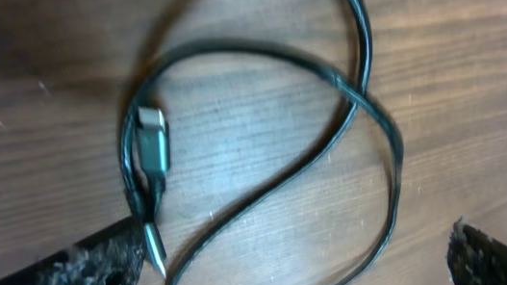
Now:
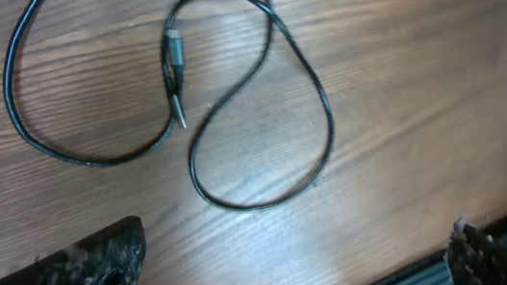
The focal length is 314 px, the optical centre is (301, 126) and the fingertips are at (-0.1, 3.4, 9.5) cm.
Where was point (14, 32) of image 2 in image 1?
out of view
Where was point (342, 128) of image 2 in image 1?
[398, 225]
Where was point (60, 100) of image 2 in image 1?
out of view
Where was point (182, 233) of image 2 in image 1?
out of view
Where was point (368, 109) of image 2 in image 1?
[443, 200]
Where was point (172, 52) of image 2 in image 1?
[147, 152]
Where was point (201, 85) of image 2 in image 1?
[200, 187]
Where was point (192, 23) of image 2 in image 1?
[197, 85]
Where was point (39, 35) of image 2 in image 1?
out of view
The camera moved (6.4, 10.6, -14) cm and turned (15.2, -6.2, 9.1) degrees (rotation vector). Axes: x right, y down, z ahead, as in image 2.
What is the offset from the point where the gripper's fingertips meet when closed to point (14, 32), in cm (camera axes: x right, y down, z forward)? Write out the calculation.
In image 1: out of view, so can't triangulate
Depth ≈ 22.1 cm
Right of the camera ≈ -20.5 cm
Down from the camera ≈ -6.7 cm
From the fingertips = (right, down, depth) - fingertips = (-20.5, -6.7, 22.1) - (-0.1, 3.4, 9.5) = (-20.4, -10.1, 12.6) cm
Would the fingertips close on that exact spot? no
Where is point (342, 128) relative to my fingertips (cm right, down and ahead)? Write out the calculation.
In image 1: (398, 225)
Lens distortion: small
Without the rotation = (398, 225) rotated by (-15.2, 6.2, -9.1) degrees = (477, 311)
Disparity in y = 311 - 128 = 183 px
Pixels from centre = 311 - 126 = 185 px
Depth = (focal length * move down - pixels from centre * move ahead) / disparity = (314 * 10.6 - 185 * (-14)) / 183 = (3328.4 - (-2590)) / 183 = 5918.4 / 183 = 32.3 cm
Right of the camera = (x - centre x) * depth / focal length = (342 - 301) * 32.3 / 314 = 4.2 cm
Down from the camera = (y - centre y) * depth / focal length = (128 - 126) * 32.3 / 314 = 0.2 cm
From the fingertips = (right, down, depth) - fingertips = (4.2, 0.2, 32.3) - (-0.1, 3.4, 9.5) = (4.3, -3.2, 22.8) cm
Would the fingertips close on that exact spot? no
